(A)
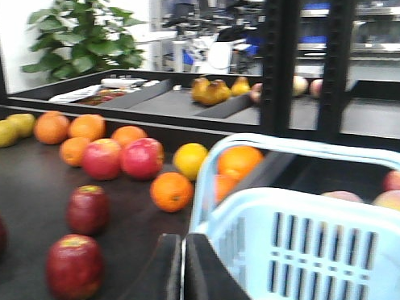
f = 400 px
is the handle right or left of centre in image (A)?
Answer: right
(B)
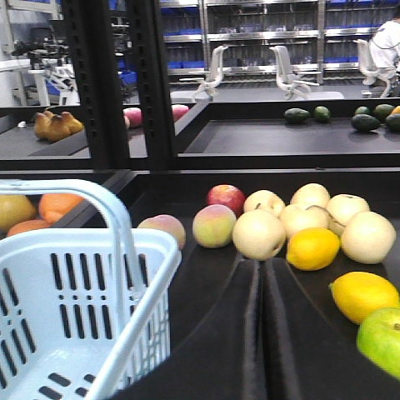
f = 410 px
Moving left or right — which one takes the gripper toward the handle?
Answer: left
